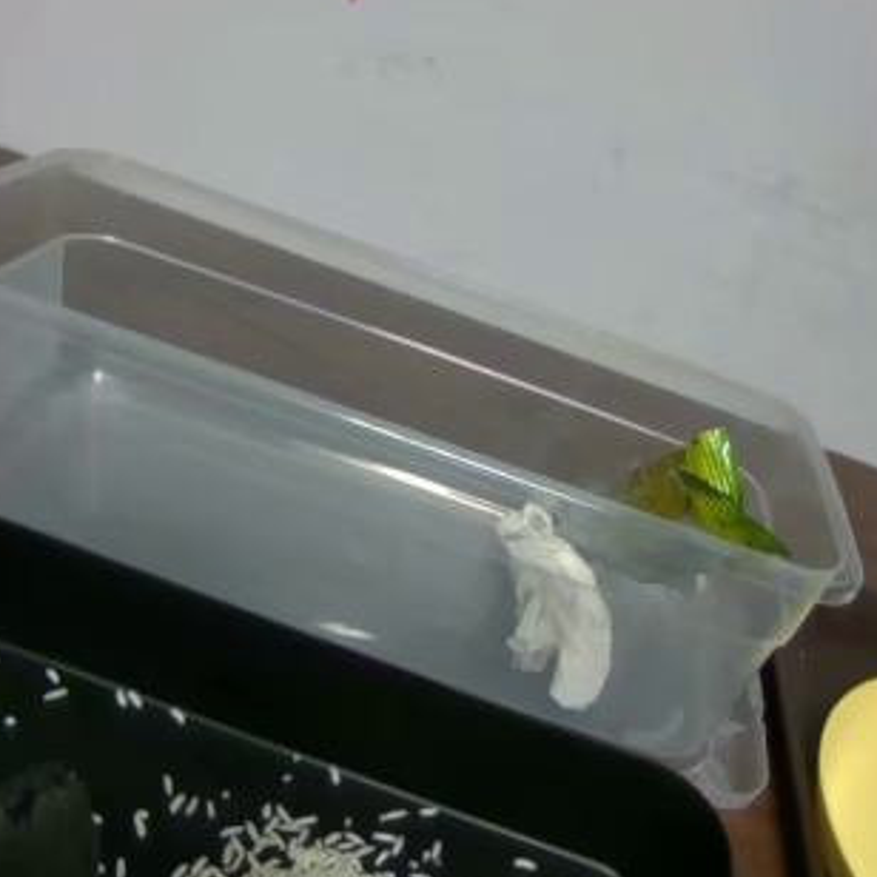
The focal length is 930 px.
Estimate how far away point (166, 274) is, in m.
0.380
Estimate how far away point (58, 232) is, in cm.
35.3
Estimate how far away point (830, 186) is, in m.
0.536
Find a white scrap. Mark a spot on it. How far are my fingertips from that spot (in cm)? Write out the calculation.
Where the fingertips would meet: at (500, 808), depth ≈ 9.5 cm
White scrap: at (568, 625), depth ≈ 29.8 cm
Forward = object depth - fingertip depth = 29.8 - 9.5 = 20.3 cm
Right of the fingertips ≈ 2.0 cm
Down from the fingertips ≈ 1.3 cm
Straight-line distance = √(forward² + right² + down²) = √(20.3² + 2.0² + 1.3²) = 20.4 cm
